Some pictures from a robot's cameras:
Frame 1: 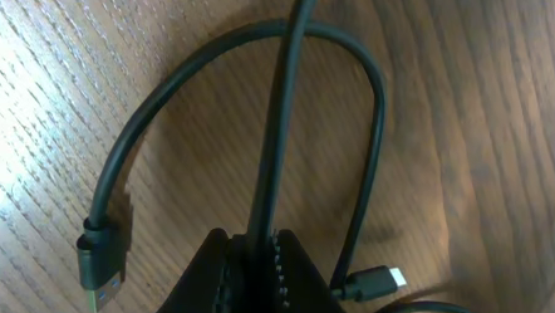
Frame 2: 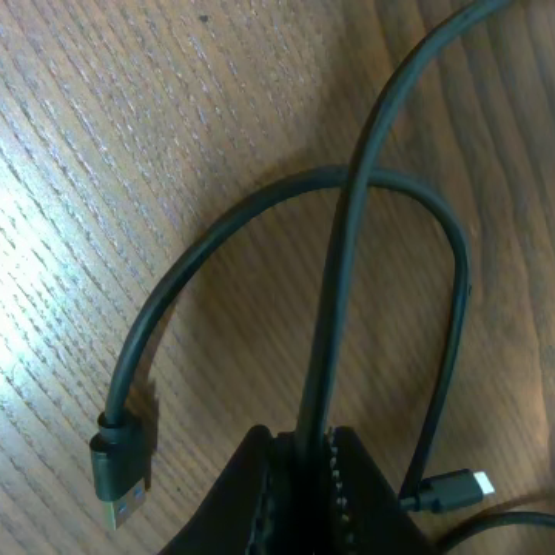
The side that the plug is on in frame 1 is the left.
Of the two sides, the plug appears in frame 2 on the left.
